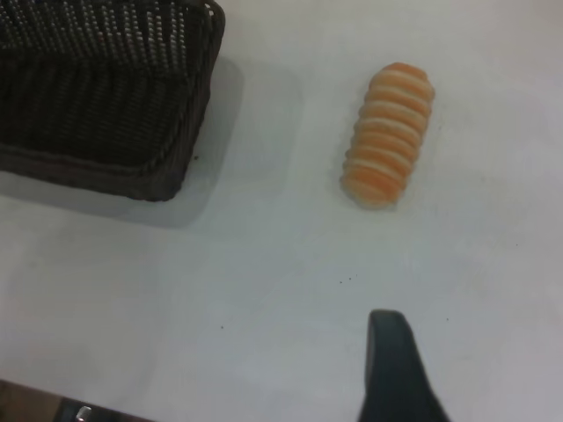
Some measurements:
I need the actual distance from the basket at (115,98) to the bread at (389,134), not the on-screen one. Measure in meters. 0.288
Find out if the spot at pixel (312,133) is farther than 1 metre from the camera no
Checking: how far is the bread at (389,134) from my camera right now, in meters? 0.480
does the basket at (115,98) sit closer to the lens than the spot at pixel (135,360) does no
how far is the spot at pixel (522,372) from the spot at pixel (38,267) in real life
Measure in meters. 0.435
Range to the spot at pixel (411,178), in meters? 0.508
quick check: the spot at pixel (522,372) or the spot at pixel (38,267) closer to cam? spot at pixel (522,372)
Let me know the depth of the spot at pixel (399,64). Measure in meters. 0.518
